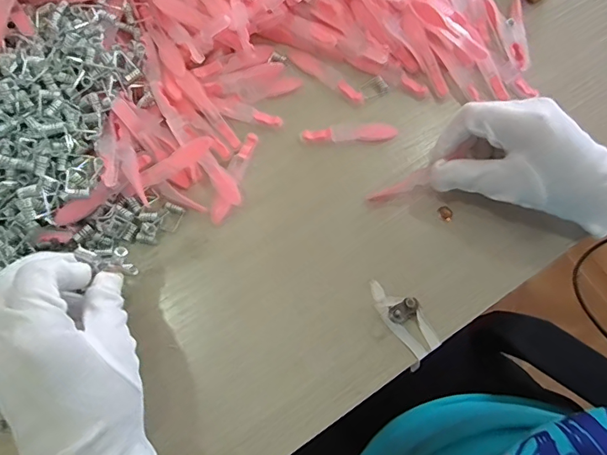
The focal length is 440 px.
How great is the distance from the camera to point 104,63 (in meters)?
0.326

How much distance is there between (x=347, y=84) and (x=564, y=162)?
174mm

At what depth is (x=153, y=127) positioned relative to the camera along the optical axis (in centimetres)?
33.0

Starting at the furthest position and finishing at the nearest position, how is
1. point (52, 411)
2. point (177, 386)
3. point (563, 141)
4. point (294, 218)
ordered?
1. point (294, 218)
2. point (177, 386)
3. point (563, 141)
4. point (52, 411)

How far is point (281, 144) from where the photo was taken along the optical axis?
35.1 cm

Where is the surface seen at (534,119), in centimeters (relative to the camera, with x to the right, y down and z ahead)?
(14.3, -6.7, 26.9)

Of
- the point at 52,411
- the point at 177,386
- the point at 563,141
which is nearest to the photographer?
the point at 52,411

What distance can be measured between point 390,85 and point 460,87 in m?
0.057

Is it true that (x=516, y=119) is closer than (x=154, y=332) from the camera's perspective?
Yes

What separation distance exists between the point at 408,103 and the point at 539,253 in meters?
0.156

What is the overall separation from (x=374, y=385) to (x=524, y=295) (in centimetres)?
84.7

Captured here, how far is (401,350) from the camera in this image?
0.309m

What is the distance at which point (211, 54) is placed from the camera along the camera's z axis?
1.184 ft

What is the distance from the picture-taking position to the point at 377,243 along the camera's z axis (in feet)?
1.079

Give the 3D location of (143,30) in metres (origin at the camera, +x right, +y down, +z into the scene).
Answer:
(-0.125, -0.155, 0.348)

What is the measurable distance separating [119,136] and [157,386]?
180mm

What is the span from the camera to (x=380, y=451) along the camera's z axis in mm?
406

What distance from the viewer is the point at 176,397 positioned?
0.301 m

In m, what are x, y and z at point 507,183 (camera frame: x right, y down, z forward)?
(0.137, -0.029, 0.293)

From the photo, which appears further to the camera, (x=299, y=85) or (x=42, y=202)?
(x=299, y=85)

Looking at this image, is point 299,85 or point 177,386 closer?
point 177,386

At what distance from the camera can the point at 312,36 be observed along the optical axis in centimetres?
36.4

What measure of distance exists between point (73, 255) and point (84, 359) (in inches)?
3.01
